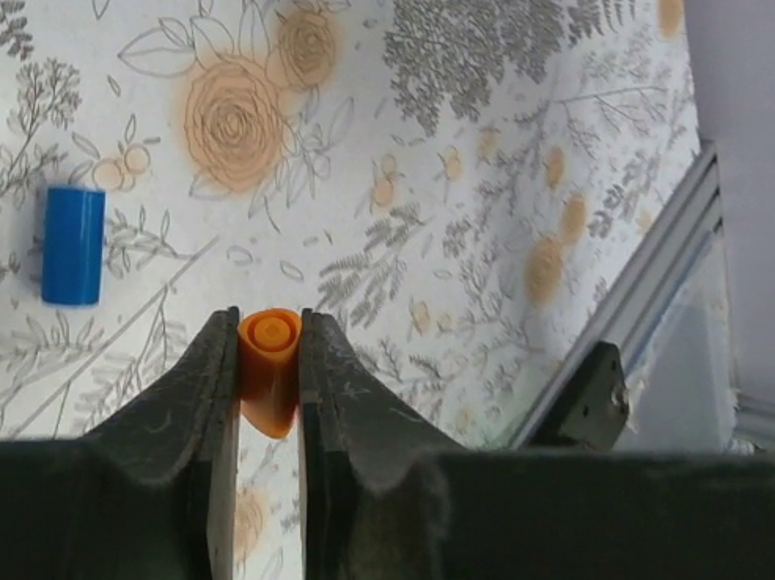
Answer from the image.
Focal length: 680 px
Before I do anything, I need to know how wide the blue pen cap at (74, 216) is. Reply in plain English. Just about 0.6 inches.
camera to the blue pen cap at (74, 216) distance pls
Reply in plain English. 6.9 inches or so.
What does the blue pen cap at (74, 216) measure lengthwise? Reply in plain English. It measures roughly 1.2 inches.
